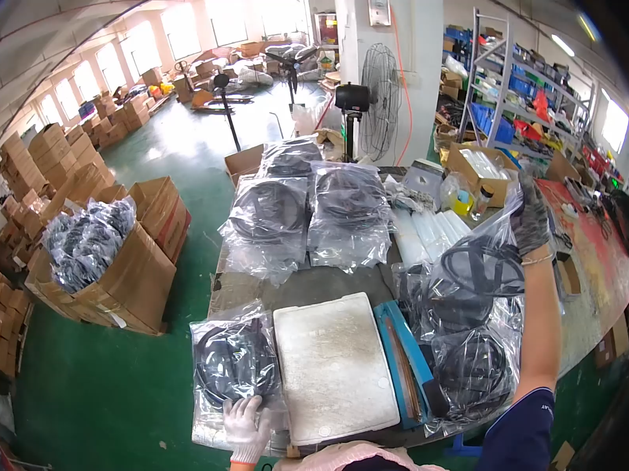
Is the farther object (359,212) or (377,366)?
(359,212)

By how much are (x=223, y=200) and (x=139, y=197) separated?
2.765 feet

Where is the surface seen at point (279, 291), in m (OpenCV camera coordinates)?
(-0.115, 0.190, 0.796)

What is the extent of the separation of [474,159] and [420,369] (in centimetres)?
114.8

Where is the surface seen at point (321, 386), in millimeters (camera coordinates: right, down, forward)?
(26, 386, 534)

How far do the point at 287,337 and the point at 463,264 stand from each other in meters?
0.489

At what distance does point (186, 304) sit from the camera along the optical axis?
1575 millimetres

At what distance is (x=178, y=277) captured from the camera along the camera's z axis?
67.06 inches

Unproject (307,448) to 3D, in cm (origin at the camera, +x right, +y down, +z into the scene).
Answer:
(-0.1, 57.7, 46.5)

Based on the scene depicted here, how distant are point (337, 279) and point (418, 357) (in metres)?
0.394

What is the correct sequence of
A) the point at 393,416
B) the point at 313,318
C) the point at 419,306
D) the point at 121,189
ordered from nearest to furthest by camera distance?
the point at 393,416, the point at 419,306, the point at 313,318, the point at 121,189

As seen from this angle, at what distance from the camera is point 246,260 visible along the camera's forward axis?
80.3cm

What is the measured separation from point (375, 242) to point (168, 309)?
5.274 feet

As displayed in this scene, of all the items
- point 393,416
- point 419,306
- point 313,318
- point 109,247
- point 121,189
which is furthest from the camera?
point 121,189

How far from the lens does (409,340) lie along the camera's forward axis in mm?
516

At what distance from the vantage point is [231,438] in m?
0.340

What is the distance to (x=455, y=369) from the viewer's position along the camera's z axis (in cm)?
47.8

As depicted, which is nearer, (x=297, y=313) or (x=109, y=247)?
(x=297, y=313)

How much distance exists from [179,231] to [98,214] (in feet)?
2.610

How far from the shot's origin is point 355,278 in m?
0.793

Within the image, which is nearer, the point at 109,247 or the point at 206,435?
the point at 206,435

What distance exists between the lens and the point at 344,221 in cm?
72.7

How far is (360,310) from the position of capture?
66.1 centimetres
